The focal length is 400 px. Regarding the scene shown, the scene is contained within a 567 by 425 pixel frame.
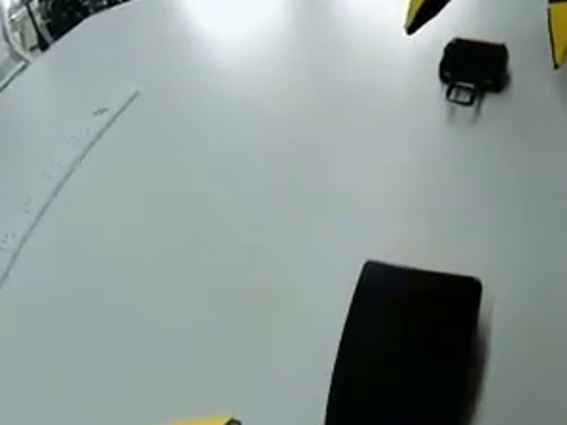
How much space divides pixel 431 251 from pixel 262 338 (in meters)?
0.089

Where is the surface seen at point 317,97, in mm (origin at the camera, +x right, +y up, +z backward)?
(23, 85, -290)

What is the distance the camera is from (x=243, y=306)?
189 millimetres

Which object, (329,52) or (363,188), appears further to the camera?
(329,52)

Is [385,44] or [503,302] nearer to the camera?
[503,302]

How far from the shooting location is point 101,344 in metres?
0.199

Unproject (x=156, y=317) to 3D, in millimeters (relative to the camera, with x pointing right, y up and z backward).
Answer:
(-69, -53, -199)

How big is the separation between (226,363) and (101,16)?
91.1cm

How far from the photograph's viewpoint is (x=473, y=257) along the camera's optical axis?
17.0 cm

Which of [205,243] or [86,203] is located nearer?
[205,243]

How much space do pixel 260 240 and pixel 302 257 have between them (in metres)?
0.027

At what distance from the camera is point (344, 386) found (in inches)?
4.90

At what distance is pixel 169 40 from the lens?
18.85 inches

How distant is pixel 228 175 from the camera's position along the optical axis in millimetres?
256

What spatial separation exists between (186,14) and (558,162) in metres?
0.552

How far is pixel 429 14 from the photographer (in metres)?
0.274

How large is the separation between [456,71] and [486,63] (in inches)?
0.90

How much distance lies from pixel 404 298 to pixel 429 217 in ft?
0.232

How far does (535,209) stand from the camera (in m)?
0.176

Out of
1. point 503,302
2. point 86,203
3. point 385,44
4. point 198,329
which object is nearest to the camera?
point 503,302

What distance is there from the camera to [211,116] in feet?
1.024

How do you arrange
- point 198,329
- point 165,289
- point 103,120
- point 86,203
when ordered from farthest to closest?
1. point 103,120
2. point 86,203
3. point 165,289
4. point 198,329

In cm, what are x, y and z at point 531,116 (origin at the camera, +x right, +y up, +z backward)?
(16.0, 6.7, -22.3)
